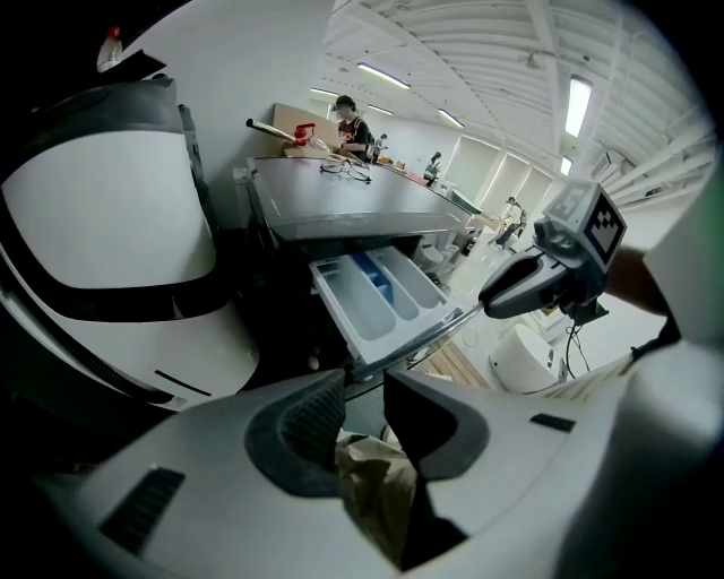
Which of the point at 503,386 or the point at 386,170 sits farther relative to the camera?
the point at 503,386

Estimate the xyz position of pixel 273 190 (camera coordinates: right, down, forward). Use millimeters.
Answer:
(-150, -164, 247)

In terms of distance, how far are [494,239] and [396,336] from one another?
497.2 cm

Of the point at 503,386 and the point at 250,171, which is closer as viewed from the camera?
the point at 250,171

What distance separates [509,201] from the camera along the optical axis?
397.2 cm

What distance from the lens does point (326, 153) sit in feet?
2.387

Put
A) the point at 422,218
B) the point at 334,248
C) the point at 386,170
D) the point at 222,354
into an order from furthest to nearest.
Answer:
the point at 386,170 > the point at 222,354 > the point at 422,218 > the point at 334,248

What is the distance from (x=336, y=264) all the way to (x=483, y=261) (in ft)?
12.713

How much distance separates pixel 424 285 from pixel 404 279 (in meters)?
0.037

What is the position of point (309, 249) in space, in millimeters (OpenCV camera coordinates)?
(-59, -43, 184)

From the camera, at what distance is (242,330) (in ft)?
1.481

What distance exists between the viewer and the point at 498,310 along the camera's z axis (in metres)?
0.159

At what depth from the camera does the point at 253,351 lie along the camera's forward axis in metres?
0.517

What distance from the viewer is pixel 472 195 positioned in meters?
4.859

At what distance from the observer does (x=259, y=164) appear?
36.4 cm

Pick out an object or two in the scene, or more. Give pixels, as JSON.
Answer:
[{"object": "big white rounded panel", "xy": [102, 225]}]

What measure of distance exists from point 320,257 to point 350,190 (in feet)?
0.666

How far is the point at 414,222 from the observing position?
0.273 m
